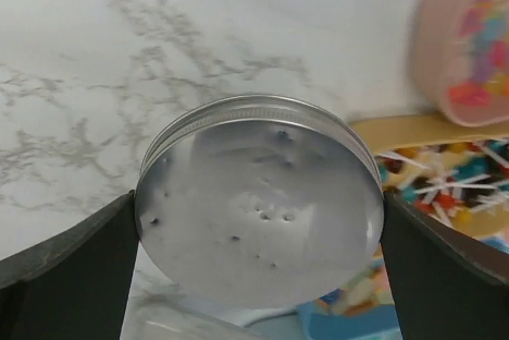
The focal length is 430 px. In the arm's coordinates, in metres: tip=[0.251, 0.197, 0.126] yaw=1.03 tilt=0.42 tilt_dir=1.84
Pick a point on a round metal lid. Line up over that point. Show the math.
Round metal lid: at (246, 181)
Where the gripper would land: (260, 208)
Offset right in the image ~ -0.006 m
Offset up in the image ~ 0.015 m
Image right, in the arm's axes = (cos(yaw), sin(yaw)) = (cos(1.03), sin(1.03)) = (0.515, 0.857)
Image up, in the arm's axes = (-sin(yaw), cos(yaw)) = (-0.857, 0.515)
Move = offset right * image right + offset up * image up = -0.006 * (0.515, 0.857) + 0.015 * (-0.857, 0.515) = (-0.016, 0.003) m
New position = tip + move = (0.251, 0.197) + (-0.016, 0.003) = (0.235, 0.200) m
Distance to move = sqrt((-0.016)**2 + 0.003**2) = 0.016 m
Lined up before moving (within 0.02 m)? 0.016 < 0.02, so yes
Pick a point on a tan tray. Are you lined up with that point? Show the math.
Tan tray: at (463, 129)
Where the gripper would land: (260, 208)
Offset right in the image ~ 0.171 m
Offset up in the image ~ -0.046 m (measured parallel to the ground, though from here the point appears above the landing spot)
Image right, in the arm's axes = (cos(yaw), sin(yaw)) = (cos(1.03), sin(1.03)) = (0.515, 0.857)
Image up, in the arm's axes = (-sin(yaw), cos(yaw)) = (-0.857, 0.515)
Move = offset right * image right + offset up * image up = 0.171 * (0.515, 0.857) + (-0.046) * (-0.857, 0.515) = (0.127, 0.123) m
New position = tip + move = (0.251, 0.197) + (0.127, 0.123) = (0.378, 0.320) m
Distance to move = sqrt(0.127**2 + 0.123**2) = 0.177 m
Lined up (within 0.02 m)? 0.177 >= 0.02, so no
